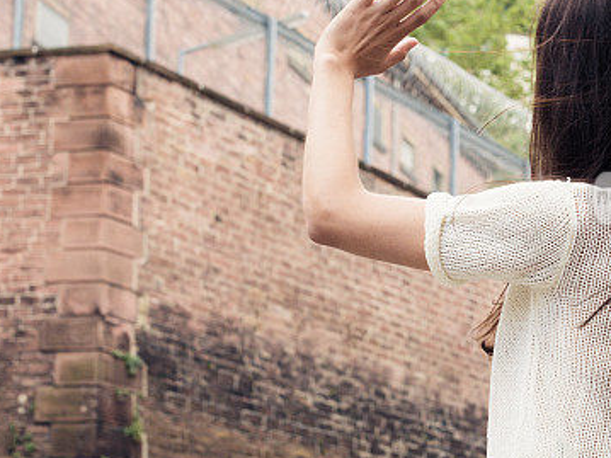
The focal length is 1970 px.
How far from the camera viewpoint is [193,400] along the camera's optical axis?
66.2 ft

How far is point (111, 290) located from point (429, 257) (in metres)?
16.7

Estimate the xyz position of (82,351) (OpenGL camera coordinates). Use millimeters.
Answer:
(-2136, -1174, -18879)

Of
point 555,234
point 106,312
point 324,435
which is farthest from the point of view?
point 324,435

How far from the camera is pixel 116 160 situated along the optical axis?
19.5m

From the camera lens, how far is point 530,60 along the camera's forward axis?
2.95m

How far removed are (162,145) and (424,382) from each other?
615cm

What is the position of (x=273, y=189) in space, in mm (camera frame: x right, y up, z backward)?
(-361, 437, -21978)

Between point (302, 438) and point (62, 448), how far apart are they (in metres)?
4.03

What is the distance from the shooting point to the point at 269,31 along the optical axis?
2229 cm

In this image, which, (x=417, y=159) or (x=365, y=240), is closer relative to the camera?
(x=365, y=240)

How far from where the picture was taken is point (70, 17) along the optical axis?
1984 centimetres

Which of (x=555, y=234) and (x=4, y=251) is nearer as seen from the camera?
(x=555, y=234)

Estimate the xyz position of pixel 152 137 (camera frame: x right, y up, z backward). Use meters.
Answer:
(-1.57, 0.94, -20.18)

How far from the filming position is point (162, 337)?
783 inches

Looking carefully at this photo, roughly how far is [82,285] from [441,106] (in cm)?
850

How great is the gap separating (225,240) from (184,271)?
33.0 inches

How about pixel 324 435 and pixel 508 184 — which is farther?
pixel 324 435

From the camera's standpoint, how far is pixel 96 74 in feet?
64.3

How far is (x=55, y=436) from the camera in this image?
18.7 meters

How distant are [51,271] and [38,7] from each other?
2798mm

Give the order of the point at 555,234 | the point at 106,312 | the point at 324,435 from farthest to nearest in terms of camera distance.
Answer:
the point at 324,435 > the point at 106,312 > the point at 555,234

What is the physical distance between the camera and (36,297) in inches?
754
